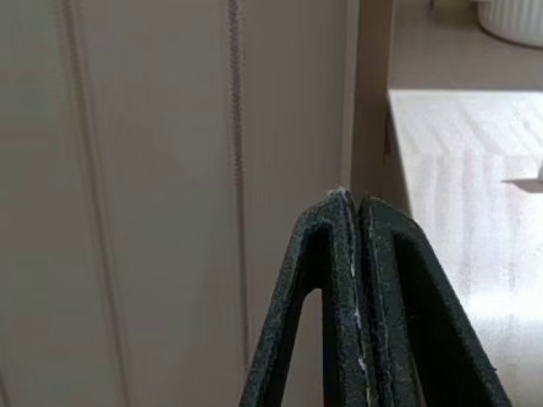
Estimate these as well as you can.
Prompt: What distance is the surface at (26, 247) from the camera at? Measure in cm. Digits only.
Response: 66.3

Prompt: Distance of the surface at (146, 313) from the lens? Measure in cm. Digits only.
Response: 70.4

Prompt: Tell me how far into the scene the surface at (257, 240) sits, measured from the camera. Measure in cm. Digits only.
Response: 65.2

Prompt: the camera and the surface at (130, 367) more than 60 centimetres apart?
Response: Yes.

